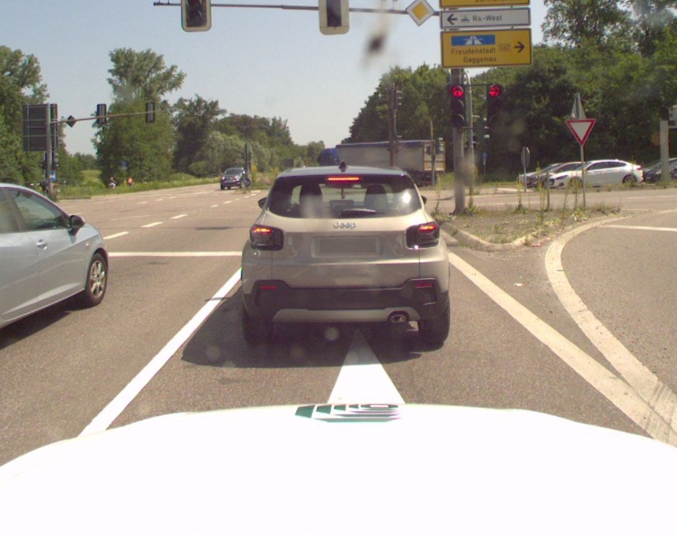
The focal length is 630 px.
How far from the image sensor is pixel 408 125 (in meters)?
68.5

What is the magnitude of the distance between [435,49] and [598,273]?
9427 mm

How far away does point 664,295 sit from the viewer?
7.37 m

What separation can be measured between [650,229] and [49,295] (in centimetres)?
1227

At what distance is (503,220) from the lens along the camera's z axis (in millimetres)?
15140

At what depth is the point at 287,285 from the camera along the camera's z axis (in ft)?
16.6

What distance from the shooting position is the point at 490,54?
16054 mm

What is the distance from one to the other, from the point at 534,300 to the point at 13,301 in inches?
207

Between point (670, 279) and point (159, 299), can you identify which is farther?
point (670, 279)

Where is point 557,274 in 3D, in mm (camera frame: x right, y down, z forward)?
(3007, 52, 8802)

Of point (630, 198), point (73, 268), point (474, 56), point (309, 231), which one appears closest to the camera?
point (309, 231)

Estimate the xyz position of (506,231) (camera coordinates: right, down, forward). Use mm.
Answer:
(3404, -755, 12863)

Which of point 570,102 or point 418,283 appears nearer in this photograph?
point 418,283

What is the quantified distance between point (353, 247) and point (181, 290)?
3.55 m

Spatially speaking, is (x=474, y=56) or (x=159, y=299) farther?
(x=474, y=56)

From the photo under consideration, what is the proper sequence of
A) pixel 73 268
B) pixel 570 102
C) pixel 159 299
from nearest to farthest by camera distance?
1. pixel 73 268
2. pixel 159 299
3. pixel 570 102

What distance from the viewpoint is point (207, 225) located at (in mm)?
17295

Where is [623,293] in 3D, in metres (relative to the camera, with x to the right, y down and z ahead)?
(3.33, 0.27, 7.52)

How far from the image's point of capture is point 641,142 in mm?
49228

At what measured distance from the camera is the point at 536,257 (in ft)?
33.8

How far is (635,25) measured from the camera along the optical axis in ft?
227

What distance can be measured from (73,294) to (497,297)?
4663 mm

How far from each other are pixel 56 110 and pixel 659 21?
195ft
